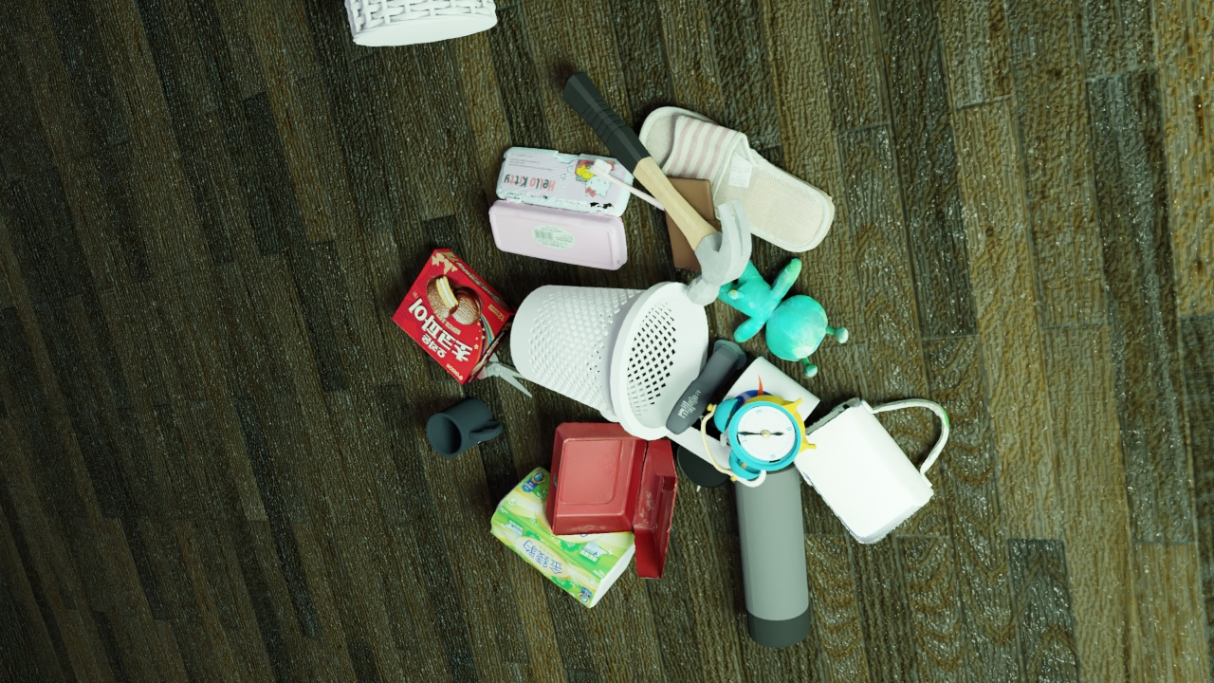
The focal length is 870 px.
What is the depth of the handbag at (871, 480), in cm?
104.4
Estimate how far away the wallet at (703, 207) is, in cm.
106.2
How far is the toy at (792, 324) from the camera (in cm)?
105.5
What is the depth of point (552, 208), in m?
1.126
